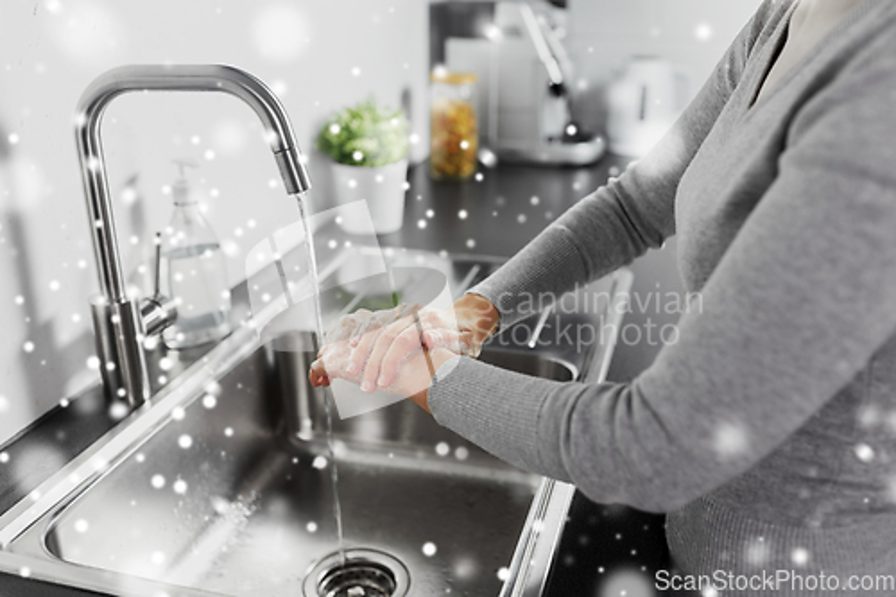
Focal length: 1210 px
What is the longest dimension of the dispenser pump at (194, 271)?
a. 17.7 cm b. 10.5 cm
a. 17.7 cm
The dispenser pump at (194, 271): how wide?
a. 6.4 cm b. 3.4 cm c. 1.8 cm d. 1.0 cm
a. 6.4 cm
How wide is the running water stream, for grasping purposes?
0.7 cm.
